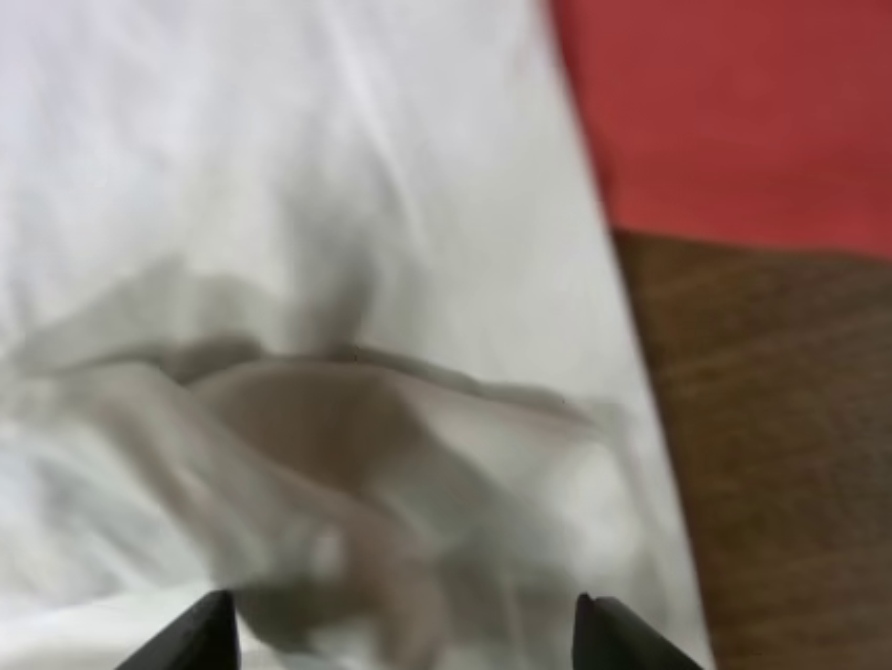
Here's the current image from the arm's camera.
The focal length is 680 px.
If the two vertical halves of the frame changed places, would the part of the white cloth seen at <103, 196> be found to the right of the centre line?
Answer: yes
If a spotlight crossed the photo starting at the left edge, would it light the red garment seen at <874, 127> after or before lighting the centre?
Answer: after
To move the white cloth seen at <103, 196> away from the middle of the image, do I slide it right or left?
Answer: left
